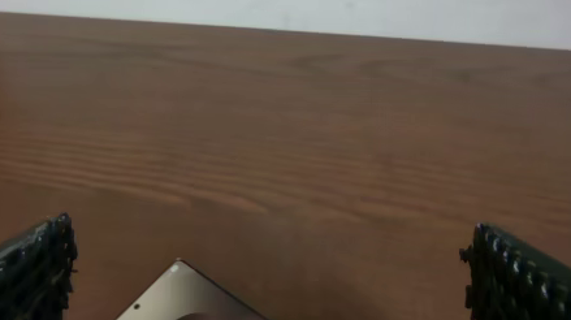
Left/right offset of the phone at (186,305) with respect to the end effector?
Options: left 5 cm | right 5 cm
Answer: left 5 cm
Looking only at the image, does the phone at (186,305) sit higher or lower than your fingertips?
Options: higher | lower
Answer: lower
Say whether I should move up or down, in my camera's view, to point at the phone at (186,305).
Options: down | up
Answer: down
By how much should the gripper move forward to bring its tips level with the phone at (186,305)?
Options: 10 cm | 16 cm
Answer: 10 cm
